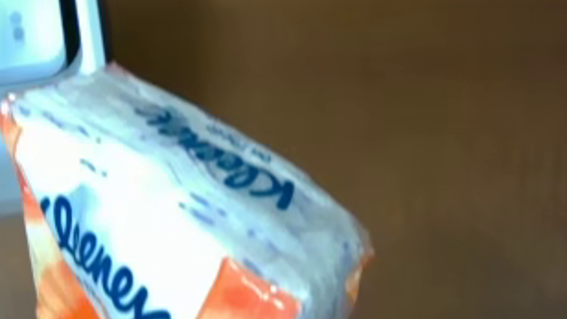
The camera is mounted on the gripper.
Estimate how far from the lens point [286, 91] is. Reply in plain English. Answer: The z-distance from the camera to point [286, 91] is 30.3 cm.
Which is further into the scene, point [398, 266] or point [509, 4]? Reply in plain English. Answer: Out of point [398, 266] and point [509, 4], the one further from the camera is point [509, 4].
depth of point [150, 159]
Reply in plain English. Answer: Point [150, 159] lies at roughly 7.5 cm from the camera.
